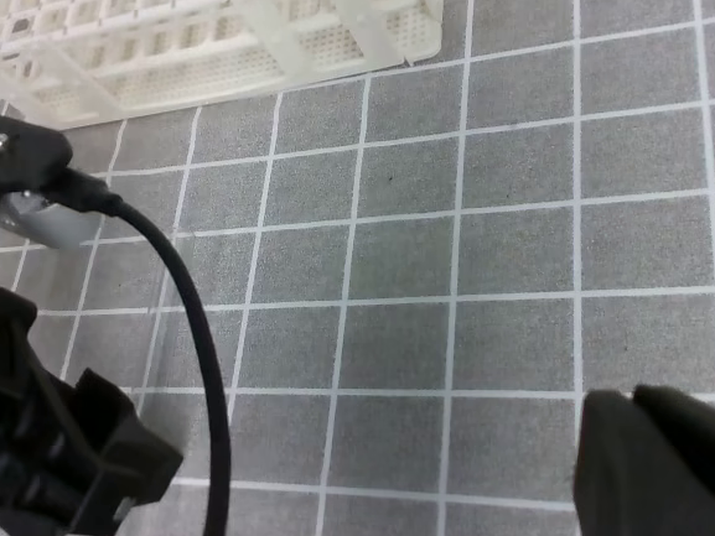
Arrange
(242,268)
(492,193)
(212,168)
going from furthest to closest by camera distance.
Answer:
1. (212,168)
2. (242,268)
3. (492,193)

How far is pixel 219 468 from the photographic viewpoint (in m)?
0.304

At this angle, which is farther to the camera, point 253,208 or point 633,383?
point 253,208

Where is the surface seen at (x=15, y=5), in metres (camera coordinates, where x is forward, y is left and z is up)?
(0.373, 0.168, 0.129)

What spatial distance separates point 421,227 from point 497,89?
0.069 meters

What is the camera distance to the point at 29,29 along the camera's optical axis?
1.172ft

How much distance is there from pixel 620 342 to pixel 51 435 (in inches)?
7.75

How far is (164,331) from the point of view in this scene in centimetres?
34.3

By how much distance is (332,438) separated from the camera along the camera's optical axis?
293mm

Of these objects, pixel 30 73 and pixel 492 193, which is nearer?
pixel 492 193

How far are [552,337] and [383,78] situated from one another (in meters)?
0.148

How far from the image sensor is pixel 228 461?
30.5 centimetres

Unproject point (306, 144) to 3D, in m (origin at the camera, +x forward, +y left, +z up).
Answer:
(0.354, 0.024, 0.058)

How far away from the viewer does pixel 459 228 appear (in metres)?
0.309

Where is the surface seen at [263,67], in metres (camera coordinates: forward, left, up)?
(0.378, 0.047, 0.100)

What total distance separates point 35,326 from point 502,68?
9.96 inches

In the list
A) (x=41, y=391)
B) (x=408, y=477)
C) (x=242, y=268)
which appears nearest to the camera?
(x=41, y=391)

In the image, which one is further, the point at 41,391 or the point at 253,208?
the point at 253,208

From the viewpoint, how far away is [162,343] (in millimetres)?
340

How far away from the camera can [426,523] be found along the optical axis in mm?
267

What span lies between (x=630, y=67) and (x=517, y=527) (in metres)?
0.185

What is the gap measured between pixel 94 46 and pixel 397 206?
0.163 meters

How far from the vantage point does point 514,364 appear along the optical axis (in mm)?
279
